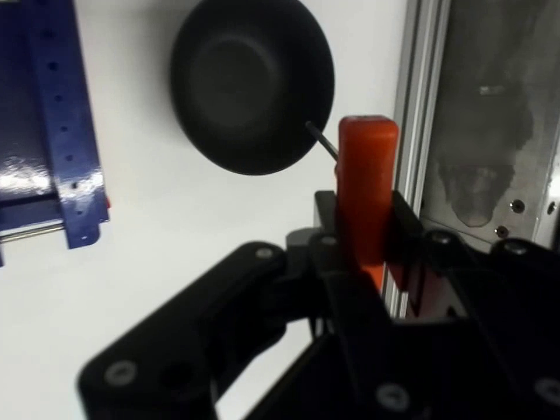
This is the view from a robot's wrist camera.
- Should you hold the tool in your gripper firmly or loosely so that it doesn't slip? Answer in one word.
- Firmly
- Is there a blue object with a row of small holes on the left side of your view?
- Yes, a blue object with a row of small holes is on the left.
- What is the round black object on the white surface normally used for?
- It is a bowl, normally used for holding food.
- Find the distance between point (60, 230) and the camera. Give it in centimeters.
- around 41.3 cm
- Where along the depth axis is the bowl @ (240, 87), counting from the camera, in centimeters?
- around 46.0 cm
- how far away is point (147, 76) from the camera in this shot
Give it in centimeters.
- around 42.1 cm
- How far does the camera sit from point (242, 196), in centimeters?
- around 49.8 cm
